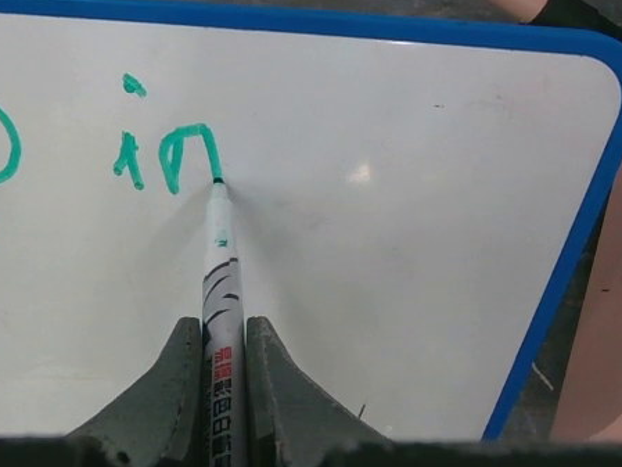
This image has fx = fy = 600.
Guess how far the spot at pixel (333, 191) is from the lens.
Close to 18.9 centimeters.
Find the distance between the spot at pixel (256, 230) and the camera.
19.5 centimeters.
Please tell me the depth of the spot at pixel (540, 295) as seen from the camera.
Close to 21.0 centimeters.
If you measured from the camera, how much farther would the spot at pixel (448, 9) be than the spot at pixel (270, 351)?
Around 25.8 centimeters, I think.
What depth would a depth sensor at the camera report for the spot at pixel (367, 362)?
About 22.9 centimeters from the camera.
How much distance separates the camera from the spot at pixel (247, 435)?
About 7.4 centimeters.
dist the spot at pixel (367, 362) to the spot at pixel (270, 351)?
The distance is about 12.3 centimeters.
